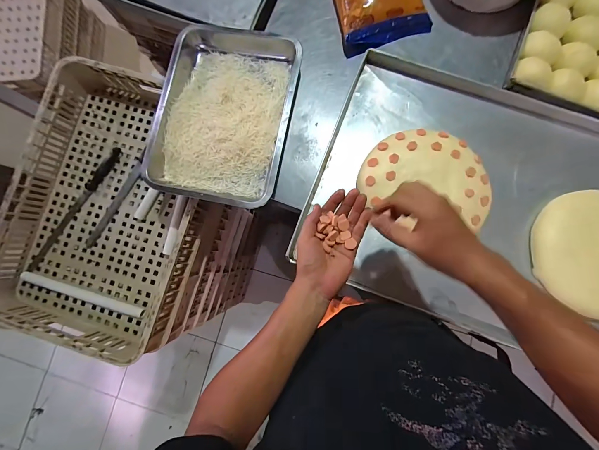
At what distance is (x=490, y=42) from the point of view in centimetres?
58.5

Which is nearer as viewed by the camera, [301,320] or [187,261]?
[301,320]

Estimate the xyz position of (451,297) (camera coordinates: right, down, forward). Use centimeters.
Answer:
(28.1, 13.4, 51.0)

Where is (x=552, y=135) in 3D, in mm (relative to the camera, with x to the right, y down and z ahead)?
(472, -166, 512)

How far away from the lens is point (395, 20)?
56.1 cm

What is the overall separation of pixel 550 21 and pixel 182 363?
1.762 metres

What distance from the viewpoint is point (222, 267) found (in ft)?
2.983

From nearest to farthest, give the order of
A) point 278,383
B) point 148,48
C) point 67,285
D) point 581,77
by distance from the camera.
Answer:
point 278,383 < point 581,77 < point 67,285 < point 148,48

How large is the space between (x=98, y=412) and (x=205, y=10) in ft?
6.137

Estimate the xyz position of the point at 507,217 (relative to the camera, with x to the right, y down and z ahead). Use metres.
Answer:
(0.407, -0.015, 0.537)

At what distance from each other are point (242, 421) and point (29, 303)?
2.199 feet

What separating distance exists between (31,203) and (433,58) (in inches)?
38.61

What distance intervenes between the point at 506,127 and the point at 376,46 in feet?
0.993

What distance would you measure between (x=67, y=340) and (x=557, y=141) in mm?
1040

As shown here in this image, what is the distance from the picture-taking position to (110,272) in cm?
66.7

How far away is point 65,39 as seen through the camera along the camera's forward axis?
1.413 meters

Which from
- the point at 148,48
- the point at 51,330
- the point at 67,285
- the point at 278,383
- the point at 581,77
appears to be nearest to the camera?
the point at 278,383

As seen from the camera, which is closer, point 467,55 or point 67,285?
point 467,55

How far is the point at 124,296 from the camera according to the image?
2.157 ft

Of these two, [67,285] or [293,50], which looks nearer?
[293,50]

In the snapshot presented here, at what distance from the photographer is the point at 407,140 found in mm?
520

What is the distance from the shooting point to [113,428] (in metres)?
1.429

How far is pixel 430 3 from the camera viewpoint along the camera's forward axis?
595mm
